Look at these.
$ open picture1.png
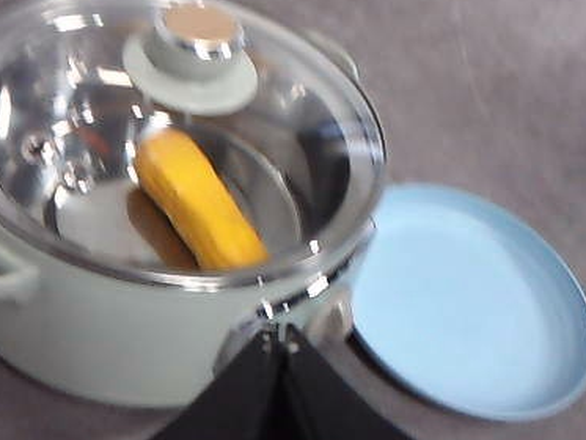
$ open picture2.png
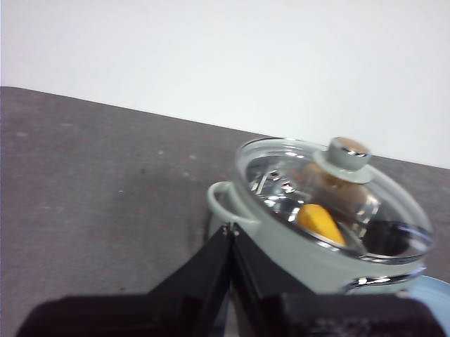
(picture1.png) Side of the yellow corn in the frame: left.
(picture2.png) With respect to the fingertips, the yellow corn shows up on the right side of the frame.
